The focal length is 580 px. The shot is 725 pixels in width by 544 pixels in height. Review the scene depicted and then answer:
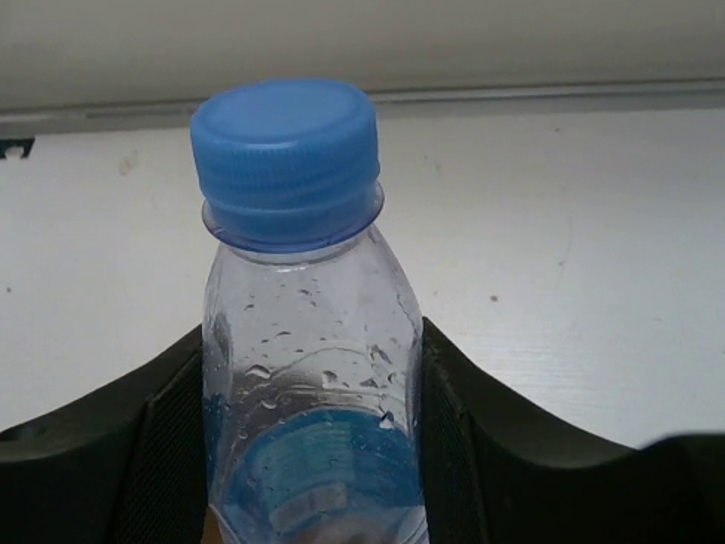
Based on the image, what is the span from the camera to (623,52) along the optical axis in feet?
1.97

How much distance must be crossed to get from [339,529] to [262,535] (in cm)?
1.7

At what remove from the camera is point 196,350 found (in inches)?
4.61

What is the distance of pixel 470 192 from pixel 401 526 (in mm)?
514

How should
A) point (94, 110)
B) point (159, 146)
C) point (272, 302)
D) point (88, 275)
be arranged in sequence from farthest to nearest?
1. point (94, 110)
2. point (159, 146)
3. point (88, 275)
4. point (272, 302)

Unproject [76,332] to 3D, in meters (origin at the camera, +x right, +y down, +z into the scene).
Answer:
(-0.314, 0.066, 0.627)

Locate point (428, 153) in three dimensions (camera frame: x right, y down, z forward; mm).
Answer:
(72, -130, 642)

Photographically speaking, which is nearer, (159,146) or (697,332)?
(697,332)

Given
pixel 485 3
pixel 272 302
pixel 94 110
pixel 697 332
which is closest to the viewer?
pixel 272 302

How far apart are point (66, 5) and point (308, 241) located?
0.66 m

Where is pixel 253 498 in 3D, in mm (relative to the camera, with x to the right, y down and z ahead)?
(-23, 47, 121)

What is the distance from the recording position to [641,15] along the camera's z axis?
1.828ft

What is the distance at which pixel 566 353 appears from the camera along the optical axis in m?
0.53

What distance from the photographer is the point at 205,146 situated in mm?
97

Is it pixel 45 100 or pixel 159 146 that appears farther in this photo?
pixel 45 100

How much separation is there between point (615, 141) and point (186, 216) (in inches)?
18.68

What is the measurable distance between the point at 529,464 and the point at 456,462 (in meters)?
0.03

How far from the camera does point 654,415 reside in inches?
19.53

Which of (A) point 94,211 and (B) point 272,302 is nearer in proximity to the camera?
(B) point 272,302

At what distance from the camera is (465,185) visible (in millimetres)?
618

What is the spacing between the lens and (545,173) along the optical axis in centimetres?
60.8

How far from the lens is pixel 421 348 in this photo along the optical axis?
0.399 ft

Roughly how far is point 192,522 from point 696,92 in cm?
67.8
